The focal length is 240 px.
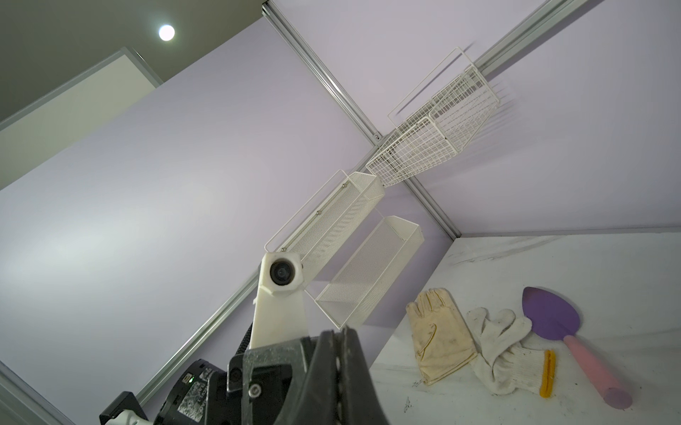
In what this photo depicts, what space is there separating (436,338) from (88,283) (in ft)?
2.707

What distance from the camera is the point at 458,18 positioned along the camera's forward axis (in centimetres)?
41.4

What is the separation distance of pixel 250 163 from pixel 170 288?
365mm

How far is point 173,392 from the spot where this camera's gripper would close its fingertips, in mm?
193

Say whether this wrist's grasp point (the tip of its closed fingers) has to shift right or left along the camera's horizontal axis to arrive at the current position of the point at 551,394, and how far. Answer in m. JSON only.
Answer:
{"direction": "right", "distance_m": 0.315}

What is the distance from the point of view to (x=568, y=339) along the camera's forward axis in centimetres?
36.7

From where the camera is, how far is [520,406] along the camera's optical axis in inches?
14.36

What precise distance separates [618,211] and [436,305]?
403mm

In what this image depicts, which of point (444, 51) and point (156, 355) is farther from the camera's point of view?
point (156, 355)

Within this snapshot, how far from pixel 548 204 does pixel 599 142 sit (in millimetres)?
174

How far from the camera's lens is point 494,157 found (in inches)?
22.06

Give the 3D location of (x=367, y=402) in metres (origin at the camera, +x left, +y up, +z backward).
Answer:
(-0.008, -0.047, -0.061)

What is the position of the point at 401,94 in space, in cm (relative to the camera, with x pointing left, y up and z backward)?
(-16.8, 27.0, -62.0)

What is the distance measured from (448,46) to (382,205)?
0.447 metres

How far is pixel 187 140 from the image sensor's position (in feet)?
2.147

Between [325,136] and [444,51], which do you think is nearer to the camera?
[444,51]

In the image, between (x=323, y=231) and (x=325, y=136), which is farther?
(x=325, y=136)

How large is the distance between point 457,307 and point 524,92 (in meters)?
0.461

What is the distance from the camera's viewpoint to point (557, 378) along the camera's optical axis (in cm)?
35.7

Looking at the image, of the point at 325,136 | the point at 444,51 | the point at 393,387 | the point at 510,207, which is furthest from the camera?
the point at 325,136

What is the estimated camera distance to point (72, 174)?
0.574 m

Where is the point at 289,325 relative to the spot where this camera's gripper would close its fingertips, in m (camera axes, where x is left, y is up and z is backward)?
(0.037, -0.039, -0.096)

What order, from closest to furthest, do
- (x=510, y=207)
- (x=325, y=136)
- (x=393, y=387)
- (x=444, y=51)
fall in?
(x=444, y=51) < (x=393, y=387) < (x=510, y=207) < (x=325, y=136)

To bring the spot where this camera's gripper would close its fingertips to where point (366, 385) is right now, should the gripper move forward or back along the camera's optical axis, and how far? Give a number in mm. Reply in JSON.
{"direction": "back", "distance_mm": 28}

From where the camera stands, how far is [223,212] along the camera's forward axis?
2.150 ft

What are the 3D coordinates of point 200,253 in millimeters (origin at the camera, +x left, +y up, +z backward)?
(357, -118, -627)

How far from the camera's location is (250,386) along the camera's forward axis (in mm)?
138
